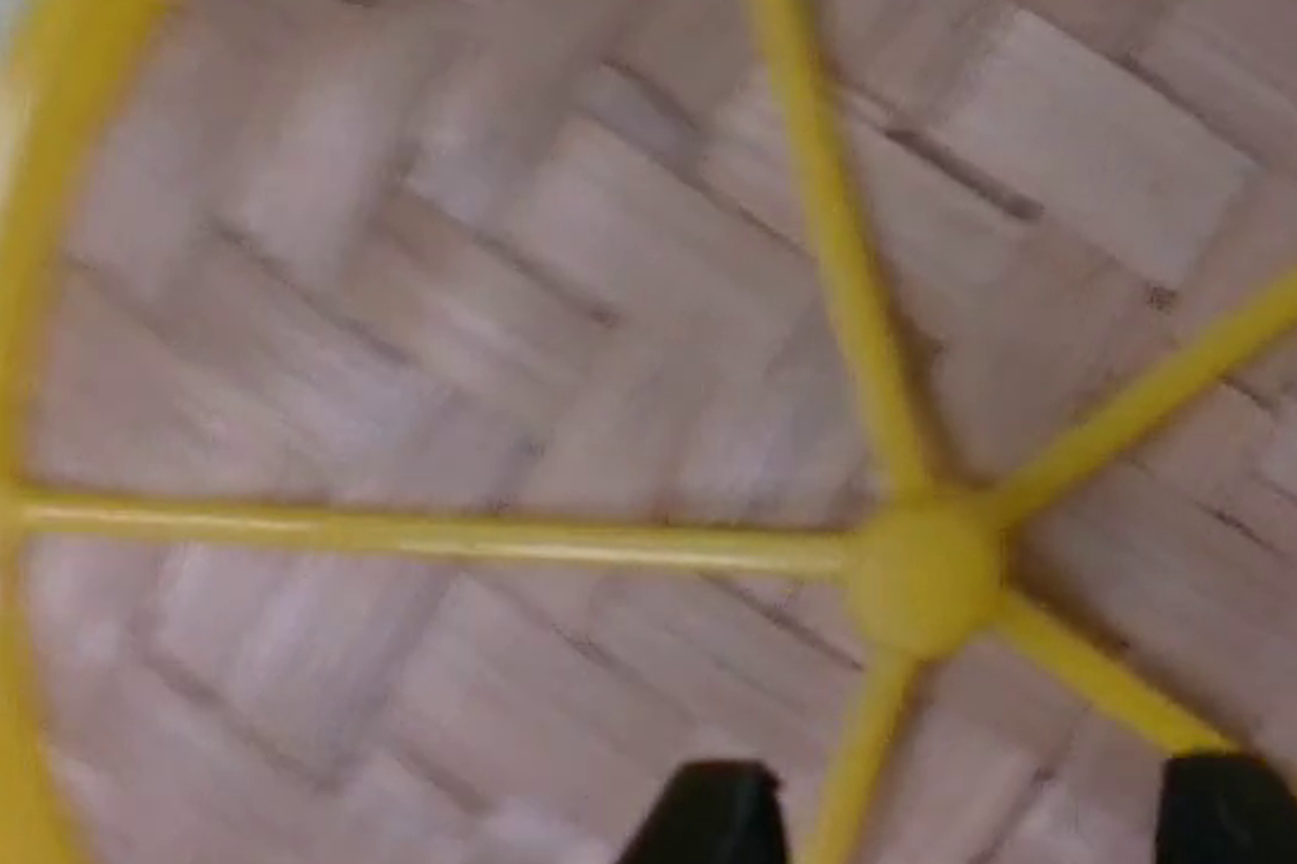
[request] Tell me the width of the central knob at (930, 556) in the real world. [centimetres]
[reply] 1.4 cm.
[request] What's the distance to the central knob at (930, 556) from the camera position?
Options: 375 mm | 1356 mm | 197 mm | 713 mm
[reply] 197 mm
